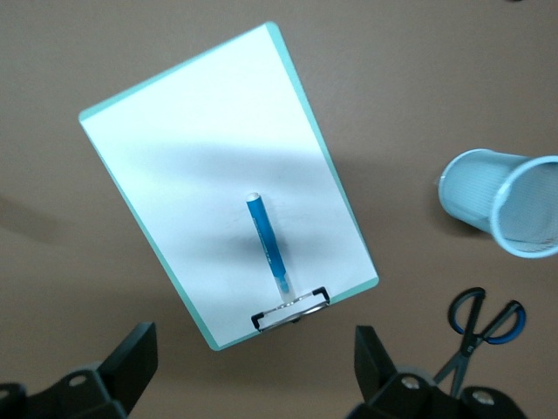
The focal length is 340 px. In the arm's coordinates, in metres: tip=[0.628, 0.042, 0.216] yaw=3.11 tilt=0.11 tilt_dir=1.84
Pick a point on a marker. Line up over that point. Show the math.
Marker: pixel (255, 201)
Where the gripper would land: (263, 225)
Offset right in the picture: about -0.008 m
Offset up in the picture: about 0.027 m
Picture right, in the arm's axes = (cos(yaw), sin(yaw)) = (cos(3.11), sin(3.11)) = (-1.000, 0.032)
Picture up, in the arm's axes = (-sin(yaw), cos(yaw)) = (-0.032, -1.000)
Move = offset right * picture right + offset up * picture up = -0.008 * (-1.000, 0.032) + 0.027 * (-0.032, -1.000) = (0.007, -0.027) m
Goal = tip + move = (0.628, 0.042) + (0.007, -0.027) = (0.635, 0.015) m
Distance to move = sqrt(0.007^2 + (-0.027)^2) = 0.028 m
Lined up before moving (within 0.02 m)? 0.028 >= 0.02, so no
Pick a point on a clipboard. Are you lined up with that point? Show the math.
Clipboard: pixel (220, 128)
Where the gripper would land: (263, 225)
Offset right in the picture: about -0.043 m
Offset up in the picture: about 0.102 m
Picture right, in the arm's axes = (cos(yaw), sin(yaw)) = (cos(3.11), sin(3.11)) = (-1.000, 0.032)
Picture up, in the arm's axes = (-sin(yaw), cos(yaw)) = (-0.032, -1.000)
Move = offset right * picture right + offset up * picture up = -0.043 * (-1.000, 0.032) + 0.102 * (-0.032, -1.000) = (0.040, -0.103) m
Goal = tip + move = (0.628, 0.042) + (0.040, -0.103) = (0.668, -0.061) m
Distance to move = sqrt(0.040^2 + (-0.103)^2) = 0.110 m
Lined up (within 0.02 m)? 0.110 >= 0.02, so no
